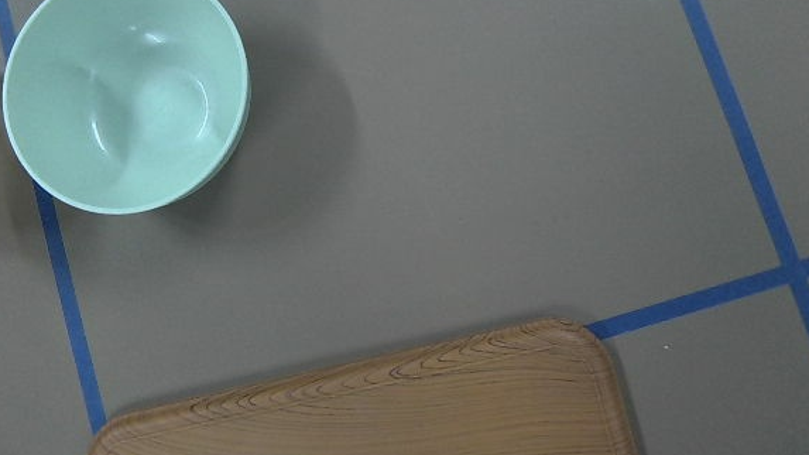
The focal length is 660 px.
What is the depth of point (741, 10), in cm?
37.7
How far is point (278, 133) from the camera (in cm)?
39.4
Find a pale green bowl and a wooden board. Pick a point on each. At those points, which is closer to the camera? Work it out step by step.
Pale green bowl: pixel (124, 98), depth ≈ 39.3 cm
Wooden board: pixel (501, 423), depth ≈ 34.8 cm
Compare the depths: 34.8 < 39.3
Closer to the camera: wooden board
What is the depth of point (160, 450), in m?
0.365
